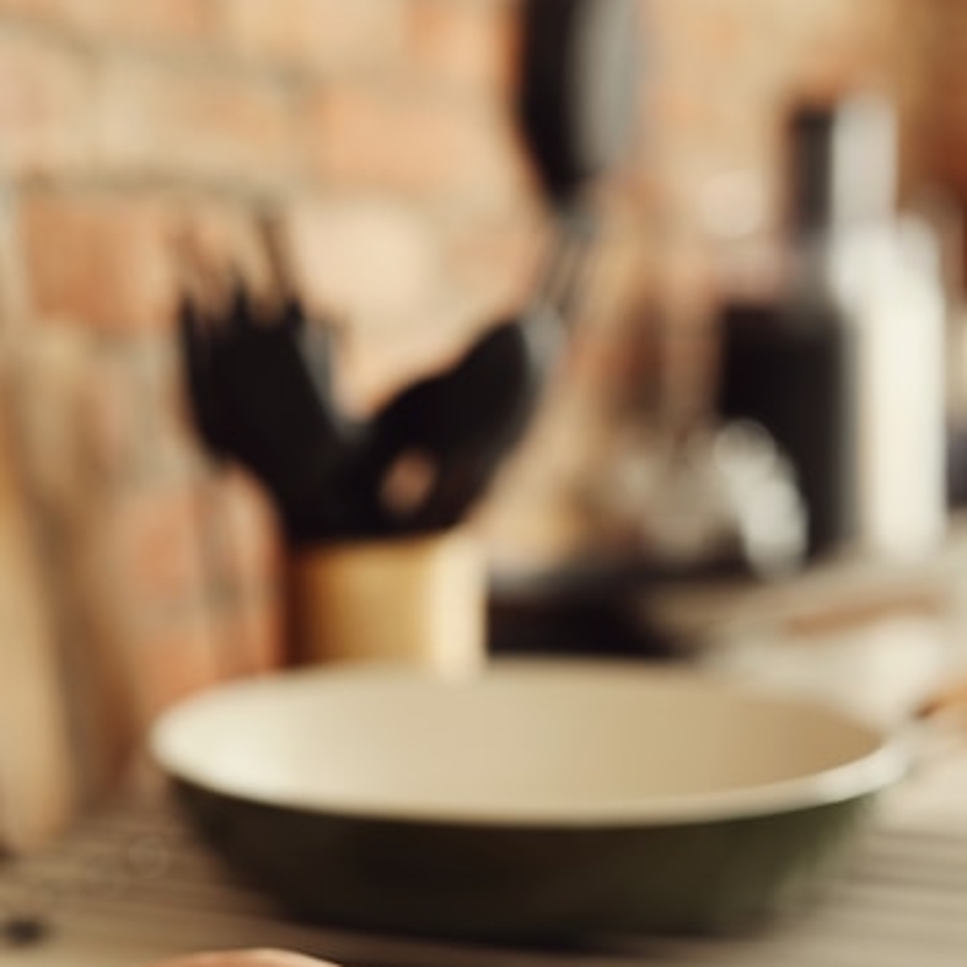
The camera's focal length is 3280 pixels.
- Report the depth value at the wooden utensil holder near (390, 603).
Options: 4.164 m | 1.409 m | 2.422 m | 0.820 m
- 1.409 m
